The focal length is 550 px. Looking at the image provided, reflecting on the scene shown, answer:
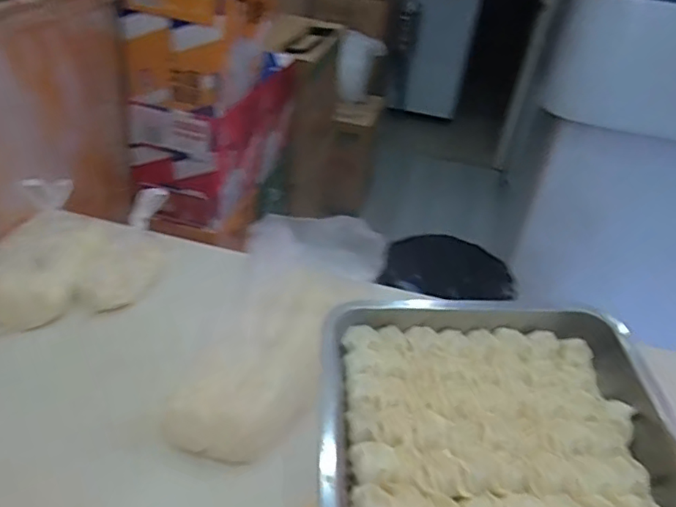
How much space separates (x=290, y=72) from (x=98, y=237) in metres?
0.92

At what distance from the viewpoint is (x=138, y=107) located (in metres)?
1.16

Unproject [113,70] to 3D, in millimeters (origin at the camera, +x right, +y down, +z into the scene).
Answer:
(-466, -380, 1124)

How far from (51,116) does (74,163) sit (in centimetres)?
11.7

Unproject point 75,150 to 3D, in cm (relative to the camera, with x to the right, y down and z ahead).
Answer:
(-52.2, -20.5, 107.1)

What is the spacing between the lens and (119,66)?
1128 millimetres

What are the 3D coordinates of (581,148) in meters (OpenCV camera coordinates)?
(0.835, -0.362, 1.972)

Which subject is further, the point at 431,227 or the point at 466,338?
the point at 431,227

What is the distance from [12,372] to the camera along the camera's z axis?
68.4 cm

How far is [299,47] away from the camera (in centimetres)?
164.1

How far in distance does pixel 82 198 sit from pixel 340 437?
2.847 feet

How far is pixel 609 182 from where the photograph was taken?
205.0cm

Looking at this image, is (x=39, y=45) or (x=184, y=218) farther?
(x=184, y=218)

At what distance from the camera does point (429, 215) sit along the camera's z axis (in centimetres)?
247.8

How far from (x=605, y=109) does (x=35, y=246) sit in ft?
5.89

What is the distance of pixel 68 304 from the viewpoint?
76.4 centimetres

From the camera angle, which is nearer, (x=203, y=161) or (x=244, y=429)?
(x=244, y=429)

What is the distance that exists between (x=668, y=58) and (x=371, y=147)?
3.506 feet

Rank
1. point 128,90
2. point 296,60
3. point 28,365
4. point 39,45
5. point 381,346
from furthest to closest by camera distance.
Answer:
point 296,60, point 128,90, point 39,45, point 28,365, point 381,346

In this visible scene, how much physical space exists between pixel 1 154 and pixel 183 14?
1.393 ft

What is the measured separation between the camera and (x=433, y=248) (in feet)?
4.30

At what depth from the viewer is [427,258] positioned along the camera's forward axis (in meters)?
1.28

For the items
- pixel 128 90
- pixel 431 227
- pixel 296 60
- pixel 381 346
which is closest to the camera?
pixel 381 346
